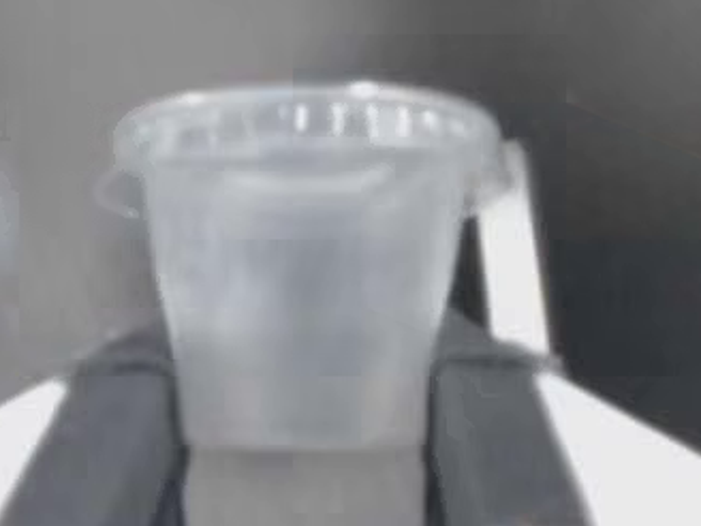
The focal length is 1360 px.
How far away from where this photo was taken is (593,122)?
0.883ft

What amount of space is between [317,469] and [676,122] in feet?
0.32

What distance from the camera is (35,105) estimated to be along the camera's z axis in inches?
11.48

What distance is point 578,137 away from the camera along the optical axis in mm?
267

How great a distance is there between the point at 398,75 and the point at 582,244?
0.06 m

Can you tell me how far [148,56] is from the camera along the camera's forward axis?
295mm

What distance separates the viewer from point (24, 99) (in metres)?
0.29

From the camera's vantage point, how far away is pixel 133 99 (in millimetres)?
289

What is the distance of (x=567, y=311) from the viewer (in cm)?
24.5

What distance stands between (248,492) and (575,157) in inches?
3.59

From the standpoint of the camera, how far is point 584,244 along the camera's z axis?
0.25 meters

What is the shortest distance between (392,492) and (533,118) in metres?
0.09

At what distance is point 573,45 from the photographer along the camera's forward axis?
0.28 m

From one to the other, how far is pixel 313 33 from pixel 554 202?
0.07 m

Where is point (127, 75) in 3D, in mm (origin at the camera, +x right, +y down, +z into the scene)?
(-48, -40, 293)

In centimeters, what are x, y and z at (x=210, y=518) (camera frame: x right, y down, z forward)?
(-2.4, 4.4, 22.9)

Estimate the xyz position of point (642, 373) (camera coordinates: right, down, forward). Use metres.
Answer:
(0.050, 0.019, 0.236)
